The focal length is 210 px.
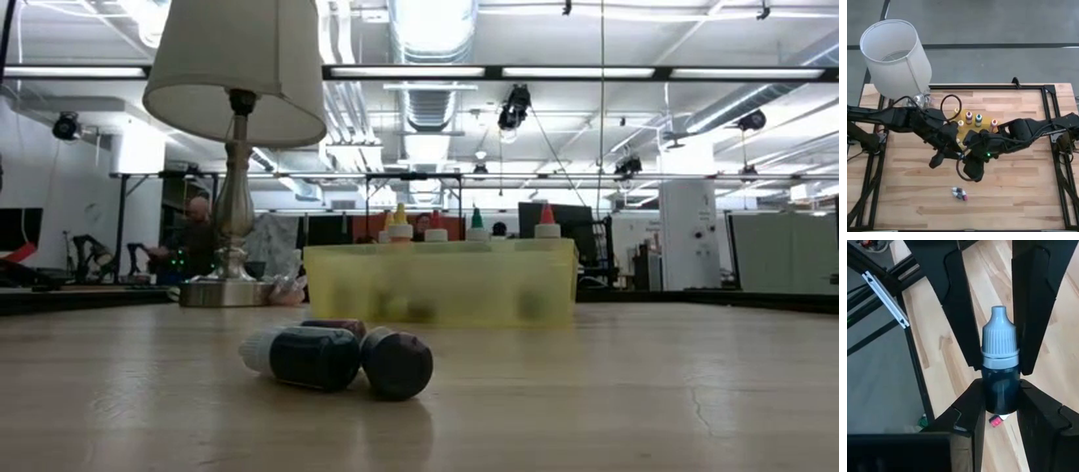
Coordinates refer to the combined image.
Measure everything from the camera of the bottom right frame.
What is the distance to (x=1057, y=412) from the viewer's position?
6.9 centimetres

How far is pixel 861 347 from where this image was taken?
75.28 inches

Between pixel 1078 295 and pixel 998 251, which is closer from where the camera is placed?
pixel 1078 295

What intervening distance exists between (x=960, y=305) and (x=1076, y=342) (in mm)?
345

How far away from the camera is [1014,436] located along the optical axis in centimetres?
37.5

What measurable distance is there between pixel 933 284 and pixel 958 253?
0.014m

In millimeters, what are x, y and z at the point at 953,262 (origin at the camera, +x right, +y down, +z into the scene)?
(-3, -32, 73)

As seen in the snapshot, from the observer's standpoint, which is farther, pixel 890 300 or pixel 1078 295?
pixel 890 300

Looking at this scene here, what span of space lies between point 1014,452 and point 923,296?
0.419m

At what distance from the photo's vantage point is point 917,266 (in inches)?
22.27

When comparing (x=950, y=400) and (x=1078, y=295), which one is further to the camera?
(x=950, y=400)

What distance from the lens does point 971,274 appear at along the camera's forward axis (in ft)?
1.624

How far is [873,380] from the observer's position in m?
1.750

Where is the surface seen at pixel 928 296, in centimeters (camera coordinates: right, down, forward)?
(-8.6, -15.1, 54.2)

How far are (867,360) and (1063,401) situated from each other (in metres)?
1.772

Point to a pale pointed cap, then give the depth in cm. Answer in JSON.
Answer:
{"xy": [1000, 345], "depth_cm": 8.4}

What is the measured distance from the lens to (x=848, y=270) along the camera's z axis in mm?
2226

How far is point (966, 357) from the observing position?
9.1 centimetres
